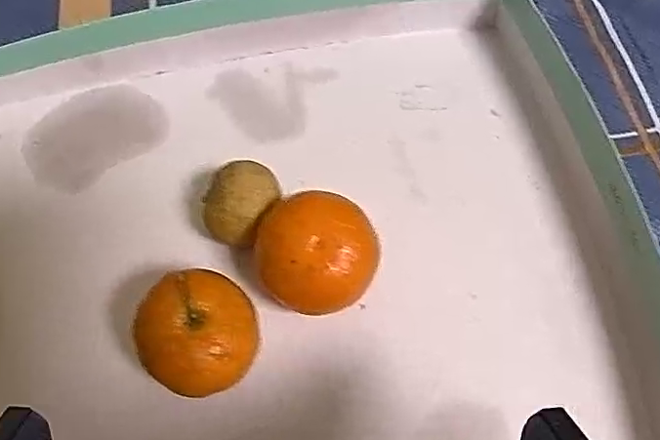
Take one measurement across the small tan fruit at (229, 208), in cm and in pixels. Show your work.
True size ≈ 2.7 cm
Opposite edges: (211, 236), (260, 164)
Size in the image = √((260 − 211)² + (236 − 164)²) = 87 px
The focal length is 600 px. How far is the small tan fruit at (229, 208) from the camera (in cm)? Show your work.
Distance = focal length × true size / size in the image = 600 × 2.7 / 87 = 18.6 cm
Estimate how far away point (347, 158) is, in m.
0.207
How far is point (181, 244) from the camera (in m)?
0.196
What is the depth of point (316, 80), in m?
0.224
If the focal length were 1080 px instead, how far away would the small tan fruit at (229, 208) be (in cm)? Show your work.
Distance = focal length × true size / size in the image = 1080 × 2.7 / 87 = 33.5 cm
